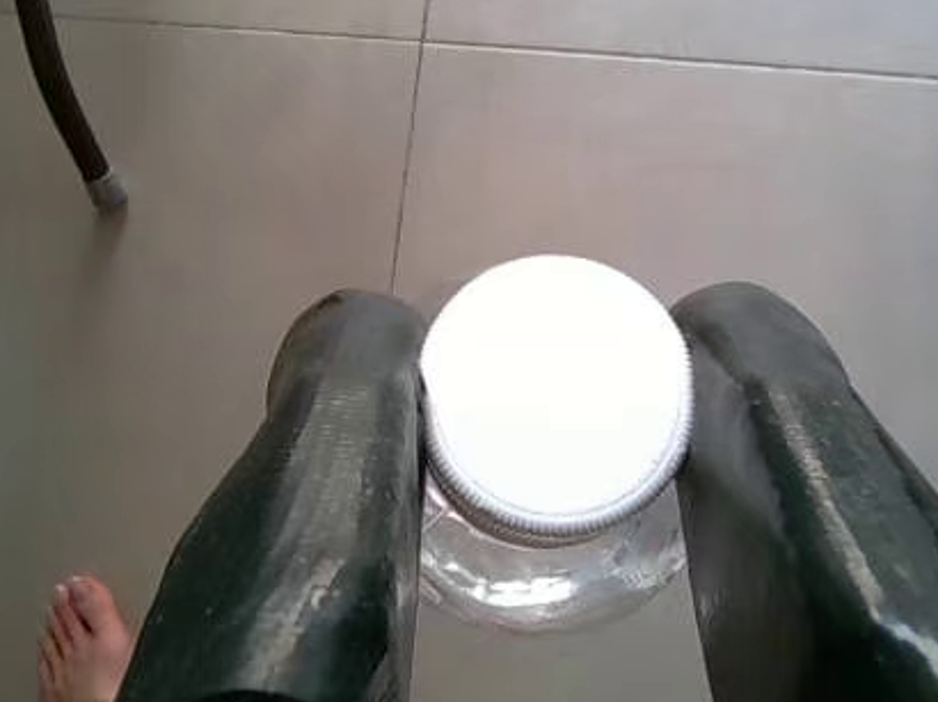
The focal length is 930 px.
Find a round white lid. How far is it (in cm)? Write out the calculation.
Location: (554, 364)
Opposite edges: (548, 256), (567, 541)
Size in pixels = √((567 − 548)² + (541 − 256)²) = 286 px
Actual size ≈ 2.8 cm
Distance = focal length × actual size / size in pixels = 930 × 2.8 / 286 = 9.1 cm
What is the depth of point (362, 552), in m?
0.060
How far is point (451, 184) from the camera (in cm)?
67.4
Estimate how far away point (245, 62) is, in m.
0.705
